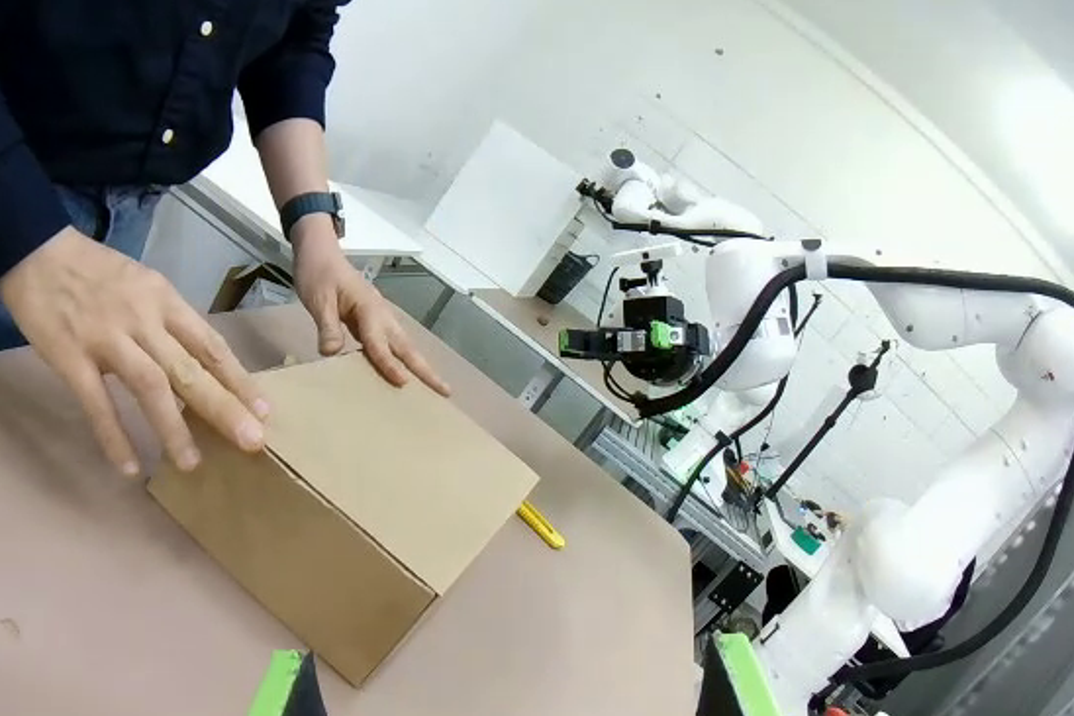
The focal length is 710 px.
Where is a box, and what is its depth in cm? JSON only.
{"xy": [377, 489], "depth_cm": 40.6}
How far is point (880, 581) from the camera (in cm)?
68.3
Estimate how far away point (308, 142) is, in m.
0.618
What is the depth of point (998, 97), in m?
1.972
